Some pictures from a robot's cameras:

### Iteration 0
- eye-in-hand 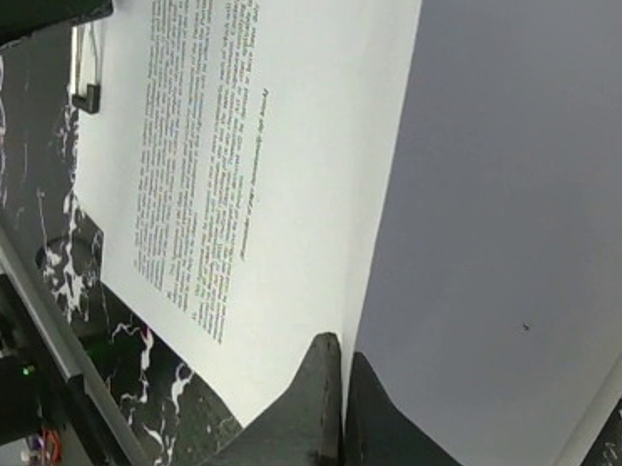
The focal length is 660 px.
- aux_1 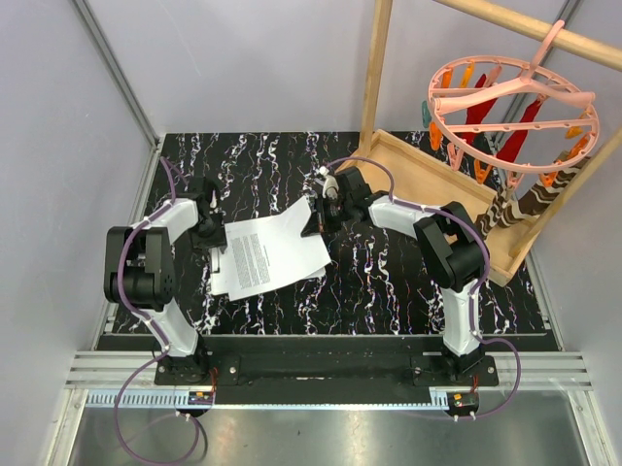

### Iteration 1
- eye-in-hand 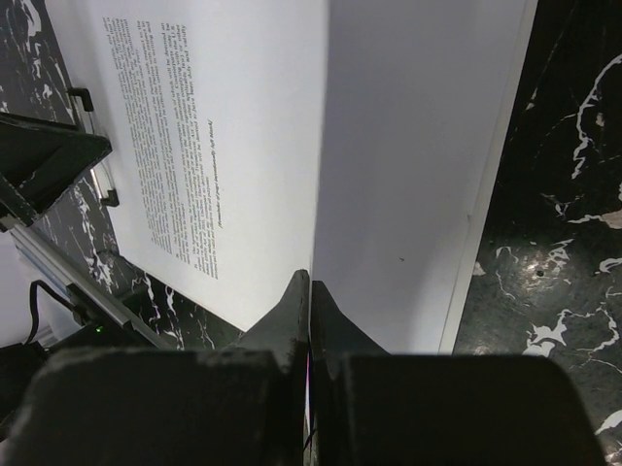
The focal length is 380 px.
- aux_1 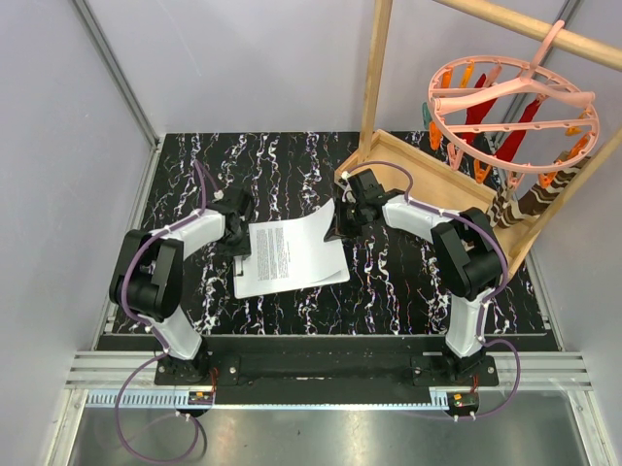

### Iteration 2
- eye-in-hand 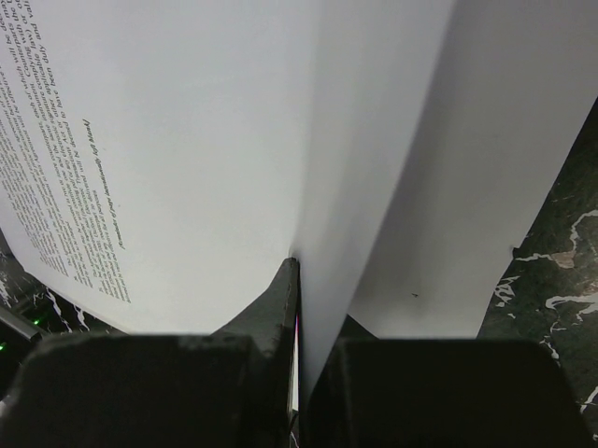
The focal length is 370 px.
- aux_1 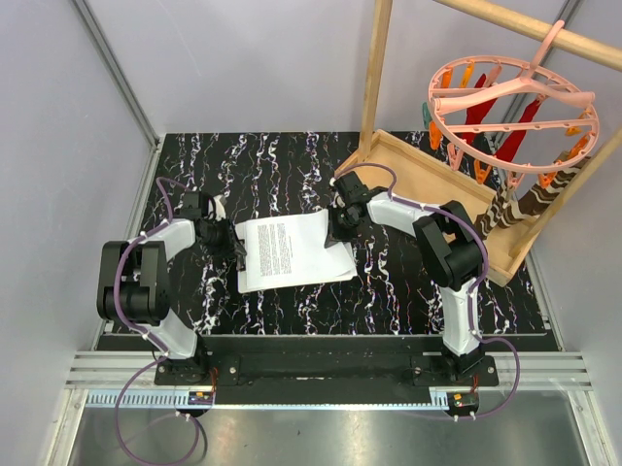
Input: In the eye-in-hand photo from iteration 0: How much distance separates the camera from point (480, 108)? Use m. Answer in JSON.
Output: {"result_m": 0.174}
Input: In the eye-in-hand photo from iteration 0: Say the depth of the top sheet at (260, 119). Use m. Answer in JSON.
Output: {"result_m": 0.245}
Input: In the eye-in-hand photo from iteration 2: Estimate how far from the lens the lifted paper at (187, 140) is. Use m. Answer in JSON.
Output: {"result_m": 0.140}
